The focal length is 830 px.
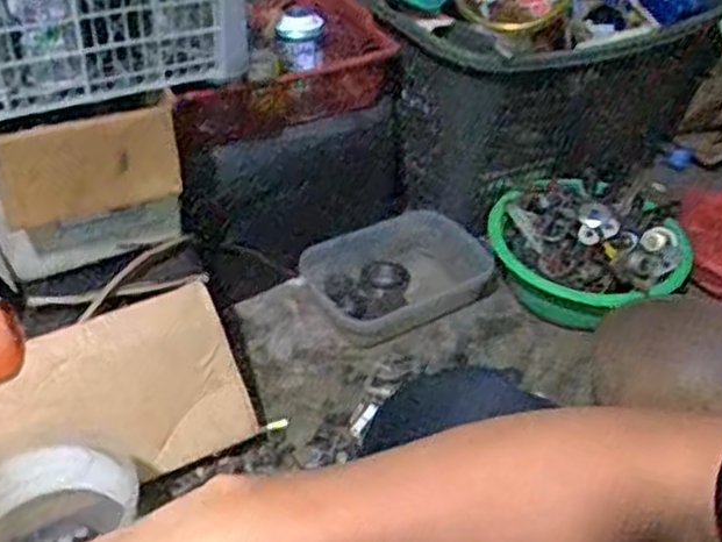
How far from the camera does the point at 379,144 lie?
1202 mm

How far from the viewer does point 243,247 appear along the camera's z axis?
45.01 inches

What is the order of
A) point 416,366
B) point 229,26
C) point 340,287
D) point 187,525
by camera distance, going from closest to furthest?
point 187,525 → point 229,26 → point 416,366 → point 340,287

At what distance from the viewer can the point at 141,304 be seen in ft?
3.00

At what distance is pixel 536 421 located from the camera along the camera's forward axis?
1.307 ft

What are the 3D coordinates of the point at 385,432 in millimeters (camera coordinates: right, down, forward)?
(29, 190, 982)

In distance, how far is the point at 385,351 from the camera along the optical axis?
3.490 ft

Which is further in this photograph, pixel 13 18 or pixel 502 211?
pixel 502 211

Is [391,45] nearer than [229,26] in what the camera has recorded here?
No

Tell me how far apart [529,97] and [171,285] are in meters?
0.52

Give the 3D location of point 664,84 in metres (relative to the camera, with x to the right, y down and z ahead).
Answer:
(0.427, -0.263, 1.157)

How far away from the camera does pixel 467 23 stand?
3.277ft

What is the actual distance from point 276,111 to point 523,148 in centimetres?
39.0

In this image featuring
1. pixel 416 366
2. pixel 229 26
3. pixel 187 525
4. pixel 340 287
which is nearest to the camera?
pixel 187 525

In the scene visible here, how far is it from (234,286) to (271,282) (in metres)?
0.05

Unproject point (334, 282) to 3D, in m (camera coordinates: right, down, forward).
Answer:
(-0.037, 0.015, 1.151)

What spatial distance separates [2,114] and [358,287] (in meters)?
0.51

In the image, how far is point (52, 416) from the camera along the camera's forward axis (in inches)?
33.97

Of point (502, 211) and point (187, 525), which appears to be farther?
point (502, 211)

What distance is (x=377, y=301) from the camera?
111.3 cm

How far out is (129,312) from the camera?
0.90 meters

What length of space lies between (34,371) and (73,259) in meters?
0.13

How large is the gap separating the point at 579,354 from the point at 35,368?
0.65 m
